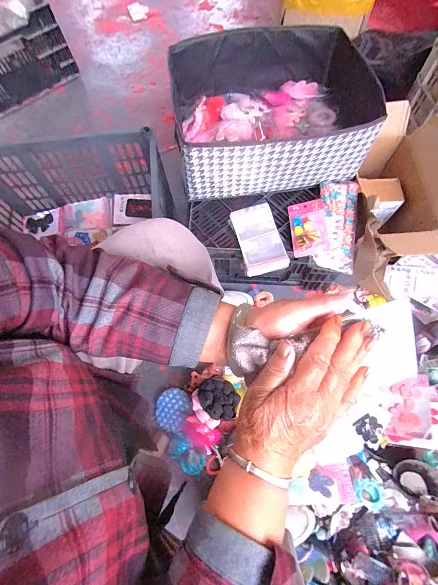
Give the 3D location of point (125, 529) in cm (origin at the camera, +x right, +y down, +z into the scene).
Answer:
(-6.8, 17.1, 21.6)

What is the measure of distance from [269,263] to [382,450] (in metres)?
0.502

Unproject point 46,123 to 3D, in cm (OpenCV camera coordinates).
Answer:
(-67.0, -65.4, 116.2)

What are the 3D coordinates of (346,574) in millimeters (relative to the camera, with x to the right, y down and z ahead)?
(259, 573, 609)

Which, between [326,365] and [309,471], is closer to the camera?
[326,365]

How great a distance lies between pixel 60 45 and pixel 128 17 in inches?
16.33

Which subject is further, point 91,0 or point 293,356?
point 91,0

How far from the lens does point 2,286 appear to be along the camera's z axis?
22.4 centimetres

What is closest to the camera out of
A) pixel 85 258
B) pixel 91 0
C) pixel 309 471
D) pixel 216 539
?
pixel 216 539

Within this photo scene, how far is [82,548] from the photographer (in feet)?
0.594

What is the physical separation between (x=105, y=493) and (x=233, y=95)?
0.862m

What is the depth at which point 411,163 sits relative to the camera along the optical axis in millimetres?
767

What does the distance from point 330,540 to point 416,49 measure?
1.378 m

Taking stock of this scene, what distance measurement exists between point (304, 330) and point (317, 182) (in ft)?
1.833

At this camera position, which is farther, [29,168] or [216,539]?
[29,168]

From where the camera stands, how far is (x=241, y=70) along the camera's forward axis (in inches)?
29.25

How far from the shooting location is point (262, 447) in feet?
0.818

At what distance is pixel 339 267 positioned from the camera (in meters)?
0.667

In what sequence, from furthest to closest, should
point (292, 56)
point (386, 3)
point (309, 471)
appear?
point (386, 3) → point (292, 56) → point (309, 471)

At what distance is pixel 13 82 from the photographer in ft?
3.716

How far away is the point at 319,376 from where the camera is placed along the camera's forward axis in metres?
0.248

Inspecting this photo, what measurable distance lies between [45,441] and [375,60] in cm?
120.9

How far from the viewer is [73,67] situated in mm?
1181
